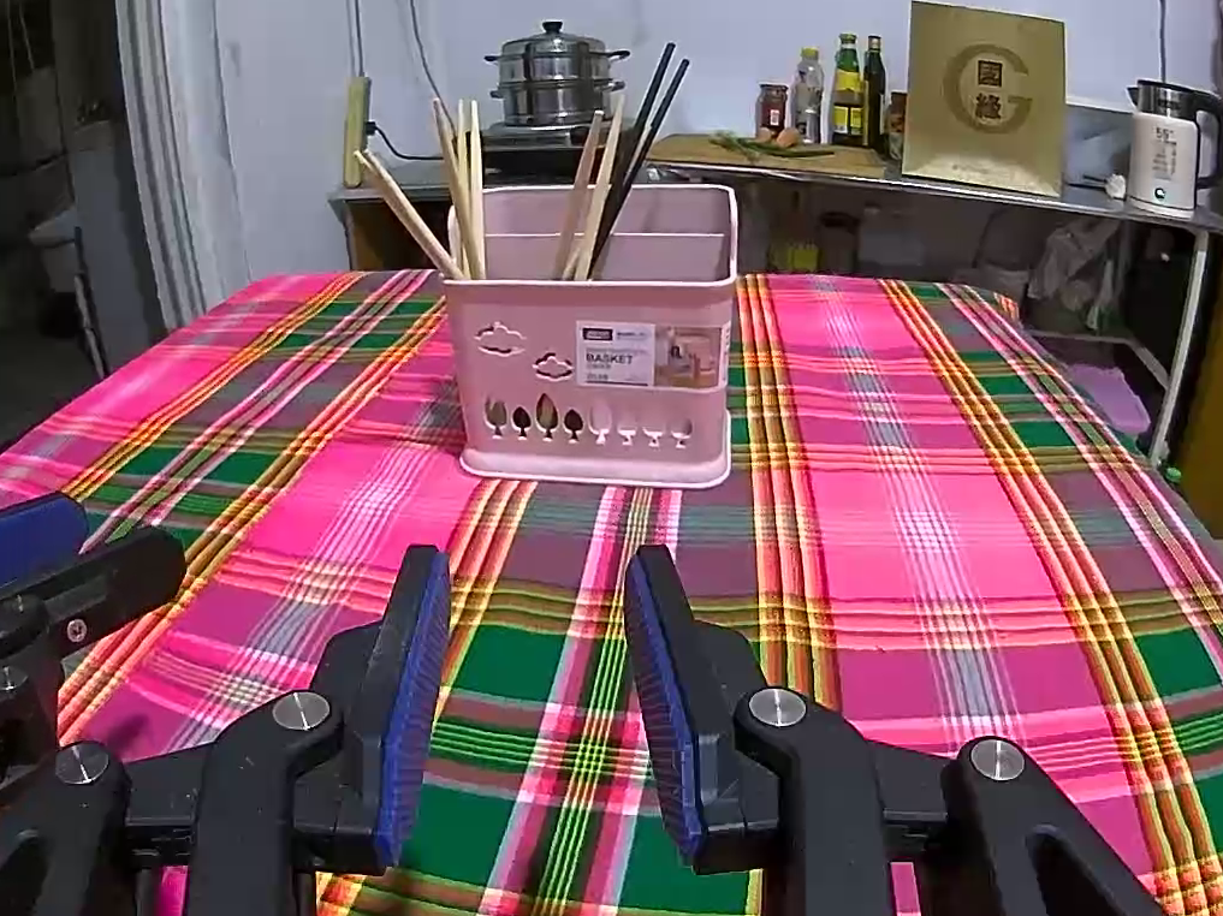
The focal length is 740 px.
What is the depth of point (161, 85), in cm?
116.4
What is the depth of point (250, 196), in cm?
129.1
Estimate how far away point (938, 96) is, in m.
1.05
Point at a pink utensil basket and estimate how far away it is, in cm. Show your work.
Location: (580, 382)
Edges: (451, 336), (731, 336)
Size in pixels = 731 - 451 = 280 px
Actual size ≈ 14.1 cm
Depth = focal length * actual size / size in pixels = 740 * 14.1 / 280 = 37.3 cm
